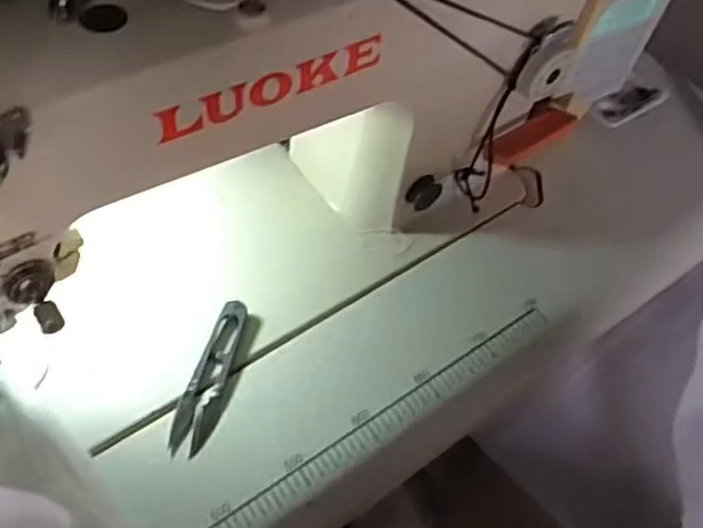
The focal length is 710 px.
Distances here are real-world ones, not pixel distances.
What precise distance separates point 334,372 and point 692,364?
0.348 metres

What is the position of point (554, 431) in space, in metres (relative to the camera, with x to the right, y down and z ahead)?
(0.199, 0.166, 0.744)

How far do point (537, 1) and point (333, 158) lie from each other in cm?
17.5

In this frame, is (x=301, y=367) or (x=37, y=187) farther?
(x=301, y=367)

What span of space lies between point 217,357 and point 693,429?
1.501ft

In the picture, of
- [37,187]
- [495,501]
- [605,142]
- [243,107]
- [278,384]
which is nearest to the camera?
[37,187]

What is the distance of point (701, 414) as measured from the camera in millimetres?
686

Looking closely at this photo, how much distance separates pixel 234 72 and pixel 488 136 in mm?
225

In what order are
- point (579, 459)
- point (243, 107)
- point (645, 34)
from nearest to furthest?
point (243, 107) → point (645, 34) → point (579, 459)

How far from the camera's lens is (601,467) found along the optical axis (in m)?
0.711

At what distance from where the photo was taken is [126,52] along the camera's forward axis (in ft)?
0.963

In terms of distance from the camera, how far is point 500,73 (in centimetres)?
46.8

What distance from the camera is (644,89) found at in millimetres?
684

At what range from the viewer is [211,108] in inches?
12.86

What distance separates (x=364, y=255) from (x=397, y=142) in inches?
3.93

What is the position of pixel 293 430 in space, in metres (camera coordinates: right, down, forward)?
(-0.036, 0.101, 0.439)

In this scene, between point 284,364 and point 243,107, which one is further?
point 284,364

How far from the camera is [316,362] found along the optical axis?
18.50 inches

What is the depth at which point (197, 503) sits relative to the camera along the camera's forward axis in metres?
0.407

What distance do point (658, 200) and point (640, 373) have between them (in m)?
0.180

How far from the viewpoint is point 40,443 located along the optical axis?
15.63 inches

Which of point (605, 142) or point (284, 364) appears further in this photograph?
point (605, 142)

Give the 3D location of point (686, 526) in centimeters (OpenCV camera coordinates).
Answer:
(27.5, 21.6, 63.4)
